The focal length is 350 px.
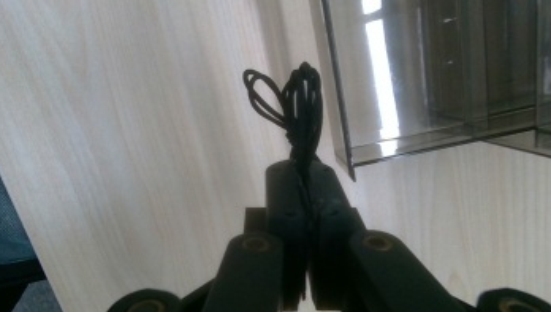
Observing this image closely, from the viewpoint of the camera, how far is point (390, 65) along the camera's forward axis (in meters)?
0.198

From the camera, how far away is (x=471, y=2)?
195mm

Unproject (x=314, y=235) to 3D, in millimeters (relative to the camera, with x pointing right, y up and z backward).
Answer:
(9, -19, -81)

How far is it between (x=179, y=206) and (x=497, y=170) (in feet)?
0.663

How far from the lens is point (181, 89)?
0.187 m

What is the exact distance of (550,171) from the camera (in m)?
0.230

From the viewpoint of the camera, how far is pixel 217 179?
0.201 meters

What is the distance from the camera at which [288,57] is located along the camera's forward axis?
19.1cm

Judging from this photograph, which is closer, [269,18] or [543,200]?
[269,18]

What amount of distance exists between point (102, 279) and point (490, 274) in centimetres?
26.2

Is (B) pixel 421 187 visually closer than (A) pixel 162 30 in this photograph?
No

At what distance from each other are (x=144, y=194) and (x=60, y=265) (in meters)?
0.069

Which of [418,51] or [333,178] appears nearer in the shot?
[333,178]

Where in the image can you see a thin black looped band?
(295, 106)

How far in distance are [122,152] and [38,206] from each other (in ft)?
0.192

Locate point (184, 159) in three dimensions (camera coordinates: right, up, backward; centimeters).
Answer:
(-5.2, -0.2, -19.6)

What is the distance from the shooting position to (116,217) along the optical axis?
19.9 centimetres

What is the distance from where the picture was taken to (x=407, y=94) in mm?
203
